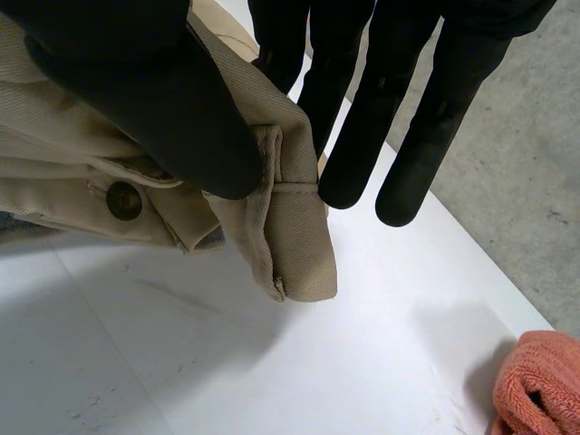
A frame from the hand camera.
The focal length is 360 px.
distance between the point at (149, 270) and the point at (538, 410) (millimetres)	253
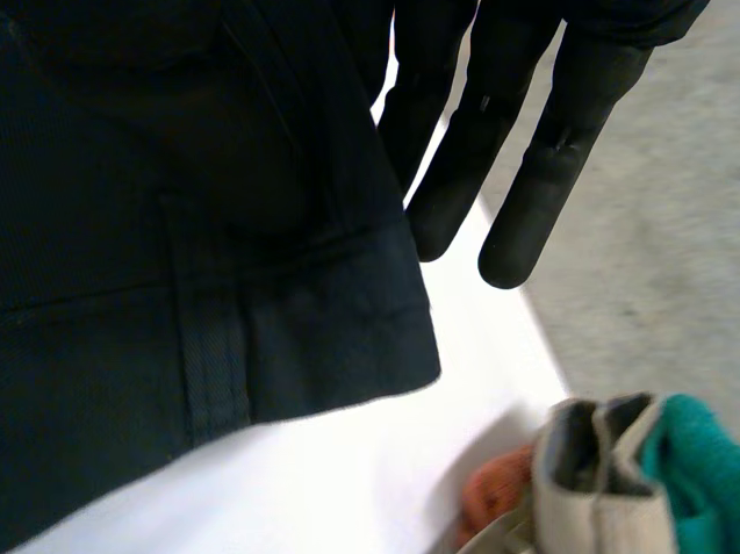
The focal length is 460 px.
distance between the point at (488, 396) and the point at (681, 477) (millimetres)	176
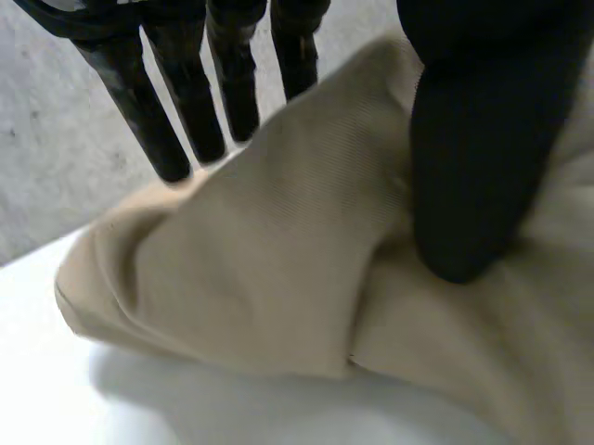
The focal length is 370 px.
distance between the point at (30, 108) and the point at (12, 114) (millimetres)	23
